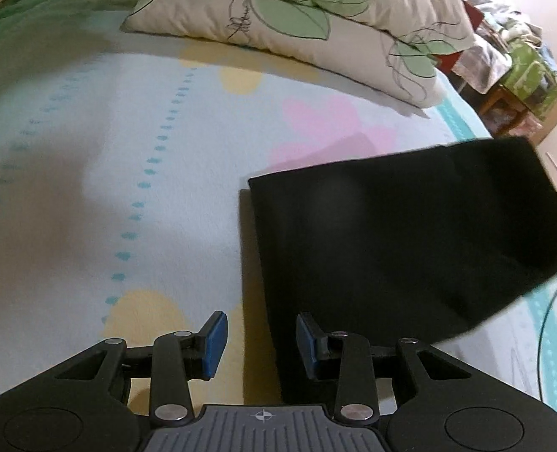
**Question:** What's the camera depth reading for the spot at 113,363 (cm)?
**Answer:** It's about 7.2 cm away.

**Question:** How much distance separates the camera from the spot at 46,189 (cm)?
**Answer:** About 20.7 cm.

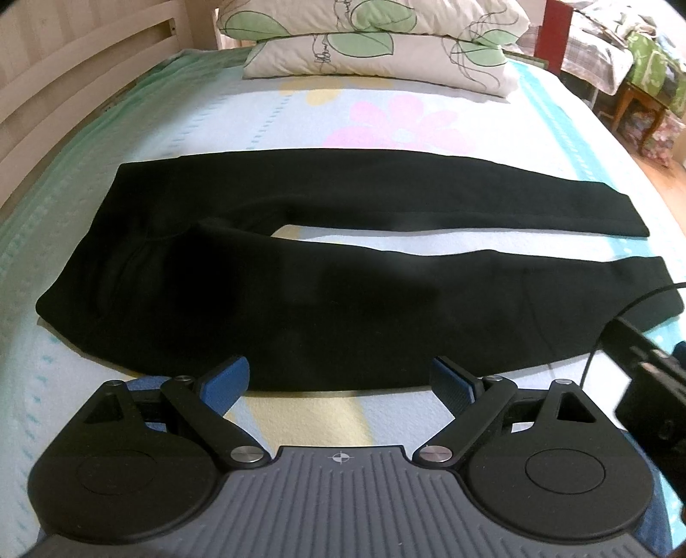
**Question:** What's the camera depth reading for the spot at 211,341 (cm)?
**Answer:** It's about 23.0 cm away.

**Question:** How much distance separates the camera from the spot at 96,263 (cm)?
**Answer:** About 27.5 cm.

